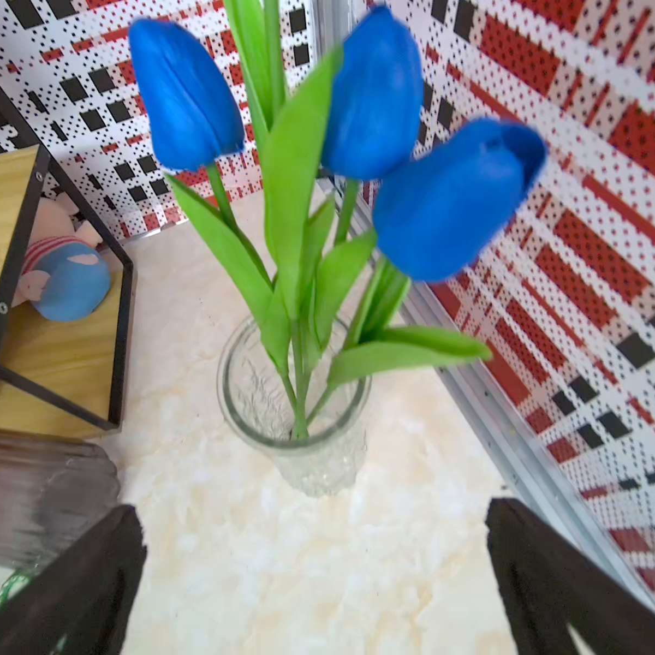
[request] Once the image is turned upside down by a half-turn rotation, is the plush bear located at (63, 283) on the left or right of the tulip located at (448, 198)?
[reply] right
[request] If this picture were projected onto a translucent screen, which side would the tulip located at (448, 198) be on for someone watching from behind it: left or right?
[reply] left
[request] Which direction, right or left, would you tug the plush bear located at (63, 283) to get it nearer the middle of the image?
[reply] right
